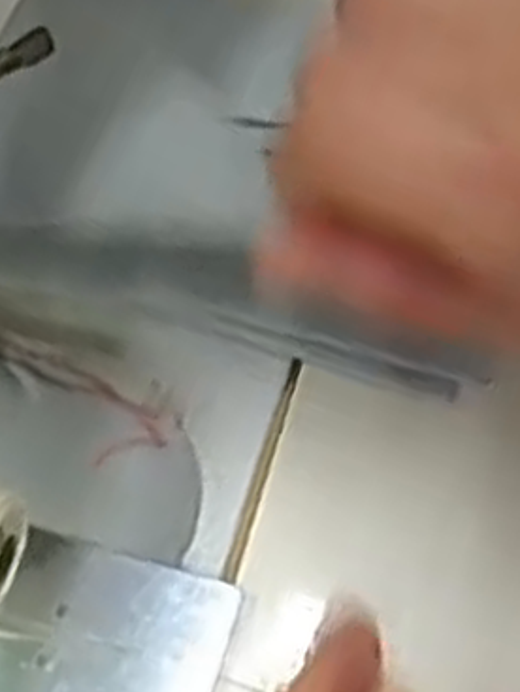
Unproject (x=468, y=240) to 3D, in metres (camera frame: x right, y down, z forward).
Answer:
(0.038, -0.019, 0.246)

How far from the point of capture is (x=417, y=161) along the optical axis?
241 mm

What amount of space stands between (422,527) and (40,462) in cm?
9.3

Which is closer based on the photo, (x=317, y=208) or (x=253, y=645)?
(x=317, y=208)

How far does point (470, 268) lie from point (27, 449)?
0.134 meters

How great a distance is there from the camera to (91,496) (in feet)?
1.091

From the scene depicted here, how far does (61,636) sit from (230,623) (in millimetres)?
38

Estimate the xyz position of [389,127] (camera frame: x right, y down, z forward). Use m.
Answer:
(0.023, -0.040, 0.242)

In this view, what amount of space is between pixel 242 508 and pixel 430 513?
0.045 meters

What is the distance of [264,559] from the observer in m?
0.327

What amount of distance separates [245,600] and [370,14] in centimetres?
14.0

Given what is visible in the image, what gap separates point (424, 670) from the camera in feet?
1.035

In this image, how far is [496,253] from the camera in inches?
9.69

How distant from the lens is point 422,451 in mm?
340

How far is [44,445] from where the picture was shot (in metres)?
0.336

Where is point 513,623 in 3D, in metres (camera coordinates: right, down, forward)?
(0.058, 0.063, 0.319)

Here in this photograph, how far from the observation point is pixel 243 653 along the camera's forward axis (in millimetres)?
317

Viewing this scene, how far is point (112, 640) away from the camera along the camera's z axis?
319 millimetres

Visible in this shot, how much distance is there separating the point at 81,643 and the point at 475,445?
0.105 meters
